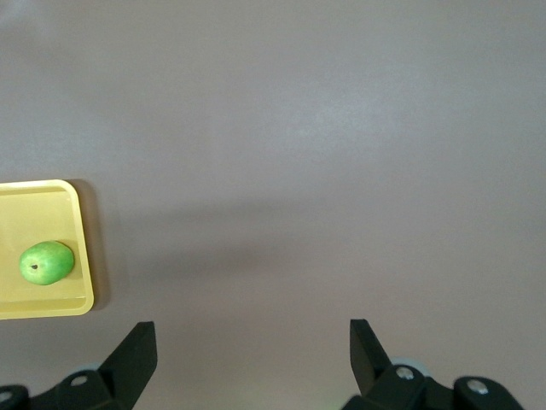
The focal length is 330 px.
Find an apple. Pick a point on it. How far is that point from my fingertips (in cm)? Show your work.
Where the fingertips would meet: pixel (253, 326), depth: about 16.4 cm
Apple: pixel (46, 260), depth: about 58.1 cm
Forward = object depth - fingertip depth = 58.1 - 16.4 = 41.7 cm
Right of the fingertips: about -39.6 cm
Down from the fingertips: about 3.7 cm
Distance = sqrt(forward^2 + right^2 + down^2) = sqrt(41.7^2 + (-39.6)^2 + 3.7^2) = 57.6 cm
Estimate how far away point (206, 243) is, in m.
0.63
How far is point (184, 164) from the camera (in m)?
0.61
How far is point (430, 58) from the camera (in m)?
0.56
